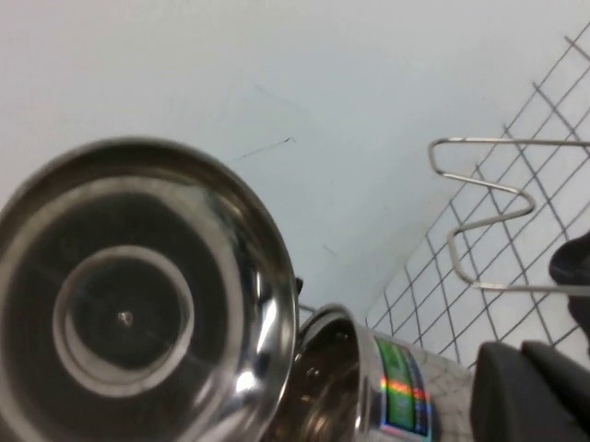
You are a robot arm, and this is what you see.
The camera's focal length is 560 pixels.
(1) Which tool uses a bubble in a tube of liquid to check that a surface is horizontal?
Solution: A spirit level
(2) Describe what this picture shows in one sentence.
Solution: Shiny round metal items, one with a colourful patch on its side, sit near a white surface and a wire grid, with a dark gripper part at the lower right.
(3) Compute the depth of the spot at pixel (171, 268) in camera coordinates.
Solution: Roughly 33.3 cm
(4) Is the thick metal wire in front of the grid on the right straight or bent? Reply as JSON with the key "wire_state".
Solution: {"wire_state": "bent"}
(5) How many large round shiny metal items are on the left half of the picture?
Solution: There are two round shiny metal items.
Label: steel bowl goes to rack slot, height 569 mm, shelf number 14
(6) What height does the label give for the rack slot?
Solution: 569 mm
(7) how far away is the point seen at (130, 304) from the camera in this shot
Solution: Roughly 32.4 cm
